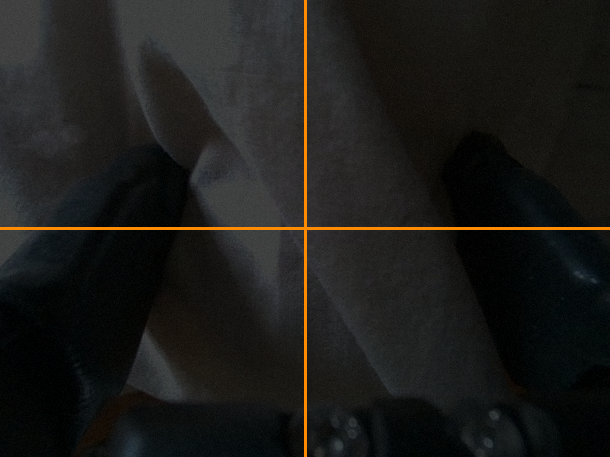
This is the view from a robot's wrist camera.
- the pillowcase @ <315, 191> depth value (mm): 59
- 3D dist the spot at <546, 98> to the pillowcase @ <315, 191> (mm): 68
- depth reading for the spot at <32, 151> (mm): 81
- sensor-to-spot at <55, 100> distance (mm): 79
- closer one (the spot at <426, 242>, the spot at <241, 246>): spot at <426, 242>
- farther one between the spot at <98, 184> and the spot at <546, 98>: spot at <546, 98>
